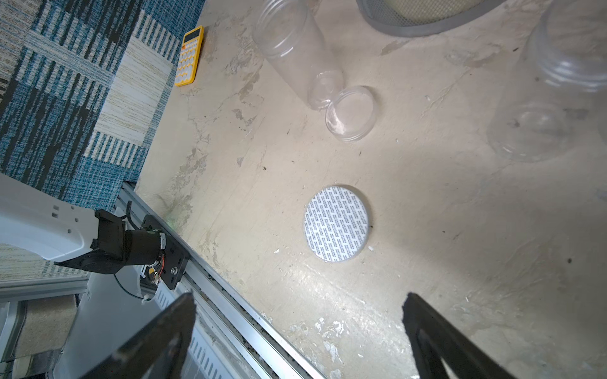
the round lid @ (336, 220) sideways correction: right by 42 millimeters
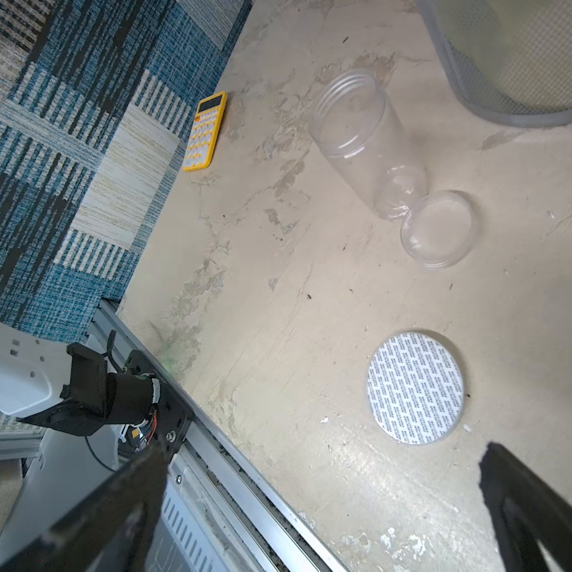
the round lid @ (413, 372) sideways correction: right by 75 millimeters
